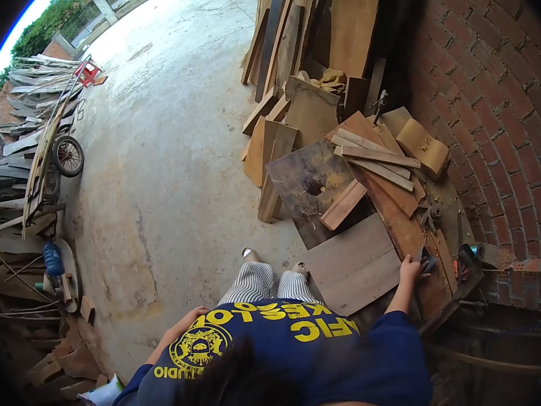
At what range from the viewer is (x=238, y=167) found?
5.219ft

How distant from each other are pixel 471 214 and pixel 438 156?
58.2 cm

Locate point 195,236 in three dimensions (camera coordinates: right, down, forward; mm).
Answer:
(-583, 261, 1533)

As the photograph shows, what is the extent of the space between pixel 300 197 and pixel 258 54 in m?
1.428

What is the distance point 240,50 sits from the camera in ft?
6.379

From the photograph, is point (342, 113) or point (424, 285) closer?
point (424, 285)

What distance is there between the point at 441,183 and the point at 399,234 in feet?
0.991

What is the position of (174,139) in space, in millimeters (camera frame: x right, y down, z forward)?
(-909, -597, 1758)

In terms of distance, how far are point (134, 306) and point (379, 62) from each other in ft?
8.455

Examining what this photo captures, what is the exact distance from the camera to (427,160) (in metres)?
0.630

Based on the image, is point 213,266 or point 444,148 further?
point 213,266

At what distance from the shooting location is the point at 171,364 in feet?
0.541

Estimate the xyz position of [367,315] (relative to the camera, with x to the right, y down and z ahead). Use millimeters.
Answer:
(333, 392, 587)

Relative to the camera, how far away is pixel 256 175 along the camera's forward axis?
144.4cm

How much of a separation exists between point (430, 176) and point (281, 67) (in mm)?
1208

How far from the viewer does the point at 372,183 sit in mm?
660

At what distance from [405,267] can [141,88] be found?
10.404ft

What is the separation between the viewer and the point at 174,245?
5.012 feet

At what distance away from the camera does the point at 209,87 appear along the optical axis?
184.4 cm

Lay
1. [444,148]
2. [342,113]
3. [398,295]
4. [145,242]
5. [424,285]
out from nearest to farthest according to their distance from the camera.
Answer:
[398,295], [424,285], [444,148], [342,113], [145,242]

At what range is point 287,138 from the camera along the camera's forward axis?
1.098 metres

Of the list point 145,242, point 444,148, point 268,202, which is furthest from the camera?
point 145,242

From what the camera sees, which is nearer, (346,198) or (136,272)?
(346,198)
